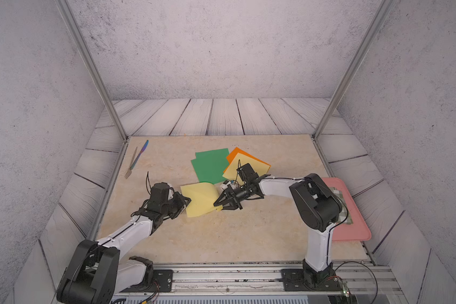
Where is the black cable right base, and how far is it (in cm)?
(338, 265), 75.4 cm
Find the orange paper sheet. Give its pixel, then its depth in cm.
(230, 157), 114.2 cm
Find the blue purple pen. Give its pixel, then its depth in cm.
(146, 144), 121.2 cm
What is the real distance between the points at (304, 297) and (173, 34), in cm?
112.2
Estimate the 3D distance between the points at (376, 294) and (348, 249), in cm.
15.6
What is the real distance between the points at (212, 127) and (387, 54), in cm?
83.3
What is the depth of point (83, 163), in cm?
86.4
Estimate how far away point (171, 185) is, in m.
1.02
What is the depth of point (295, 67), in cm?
95.4
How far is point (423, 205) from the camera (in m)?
0.65
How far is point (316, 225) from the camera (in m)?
0.52
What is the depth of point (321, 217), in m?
0.52
